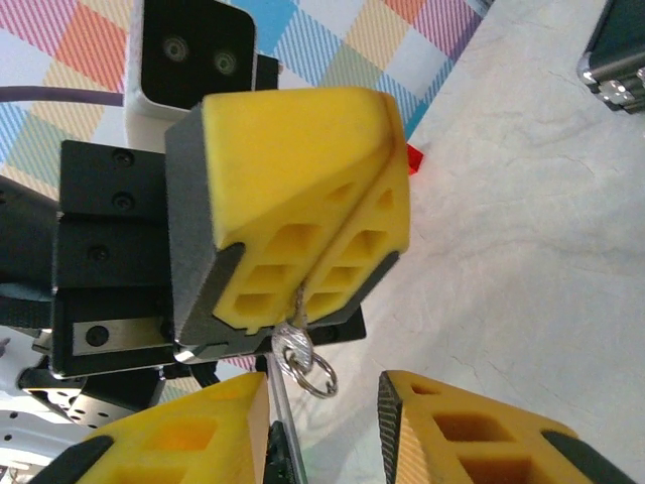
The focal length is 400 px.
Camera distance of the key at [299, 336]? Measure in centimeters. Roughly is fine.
Around 10 centimeters.
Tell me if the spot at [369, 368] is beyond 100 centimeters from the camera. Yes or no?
no
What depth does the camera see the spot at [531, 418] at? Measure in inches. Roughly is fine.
It's roughly 3 inches from the lens.
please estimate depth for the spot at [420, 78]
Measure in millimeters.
702 millimeters, roughly.
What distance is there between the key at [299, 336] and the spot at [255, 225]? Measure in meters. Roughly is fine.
Roughly 0.04 meters in a straight line.
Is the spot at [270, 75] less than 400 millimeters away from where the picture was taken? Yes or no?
yes
